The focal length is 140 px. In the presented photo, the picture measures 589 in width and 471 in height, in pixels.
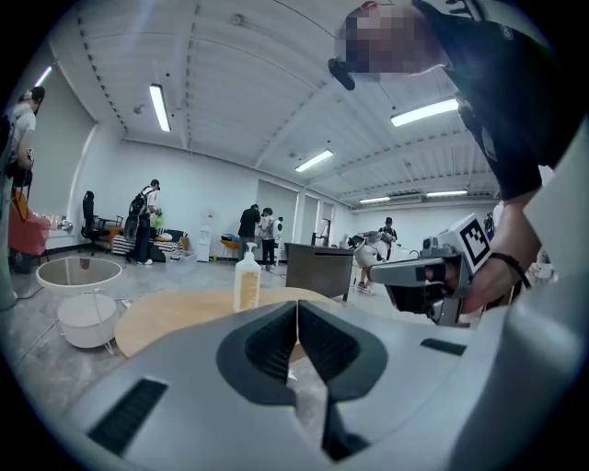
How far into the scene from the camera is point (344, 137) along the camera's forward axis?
2.298 metres

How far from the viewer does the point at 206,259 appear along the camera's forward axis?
2873 millimetres

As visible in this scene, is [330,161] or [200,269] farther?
[330,161]

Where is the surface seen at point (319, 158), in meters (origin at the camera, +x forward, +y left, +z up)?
(2.632, -0.494, 1.554)

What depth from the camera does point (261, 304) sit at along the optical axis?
62.2cm

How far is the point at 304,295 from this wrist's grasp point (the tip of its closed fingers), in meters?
0.770

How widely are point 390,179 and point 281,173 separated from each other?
10.784 ft

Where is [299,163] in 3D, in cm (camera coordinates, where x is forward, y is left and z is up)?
(349.9, -10.3, 190.9)

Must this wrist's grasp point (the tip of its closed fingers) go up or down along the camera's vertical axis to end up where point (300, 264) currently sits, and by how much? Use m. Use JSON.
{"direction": "down", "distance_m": 0.282}

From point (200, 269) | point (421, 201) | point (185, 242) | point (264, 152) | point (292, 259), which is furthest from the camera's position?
point (421, 201)

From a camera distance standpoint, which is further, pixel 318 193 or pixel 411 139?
pixel 318 193

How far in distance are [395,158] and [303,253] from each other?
2.803 meters

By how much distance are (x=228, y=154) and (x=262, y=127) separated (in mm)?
1419

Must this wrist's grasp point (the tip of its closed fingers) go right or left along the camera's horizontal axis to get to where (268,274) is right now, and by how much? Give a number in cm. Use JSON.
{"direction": "left", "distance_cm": 56.5}

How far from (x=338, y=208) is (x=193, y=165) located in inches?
194.79

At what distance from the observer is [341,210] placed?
5325mm

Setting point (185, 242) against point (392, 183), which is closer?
point (185, 242)

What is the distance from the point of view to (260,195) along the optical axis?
393.8cm

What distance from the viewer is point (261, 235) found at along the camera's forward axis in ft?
10.395

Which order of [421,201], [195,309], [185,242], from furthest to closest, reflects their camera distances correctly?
[421,201], [185,242], [195,309]

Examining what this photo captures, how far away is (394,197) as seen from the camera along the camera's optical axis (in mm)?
4126

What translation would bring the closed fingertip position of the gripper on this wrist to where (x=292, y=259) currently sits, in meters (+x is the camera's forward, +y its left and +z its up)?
(1.538, 0.050, -0.255)

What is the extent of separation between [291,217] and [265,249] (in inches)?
69.59

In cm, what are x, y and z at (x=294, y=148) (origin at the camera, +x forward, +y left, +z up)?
(288.3, 3.8, 195.8)

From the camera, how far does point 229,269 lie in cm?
261.4

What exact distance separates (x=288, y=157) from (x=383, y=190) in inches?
124.53

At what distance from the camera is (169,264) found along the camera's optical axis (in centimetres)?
173.9
